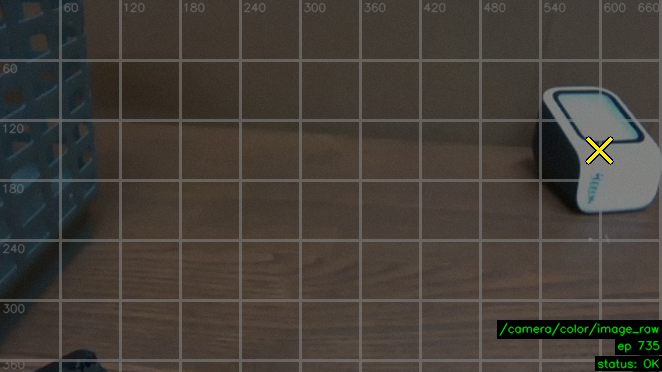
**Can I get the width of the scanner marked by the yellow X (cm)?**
12.0 centimeters

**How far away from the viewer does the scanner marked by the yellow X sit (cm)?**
46.2 centimeters

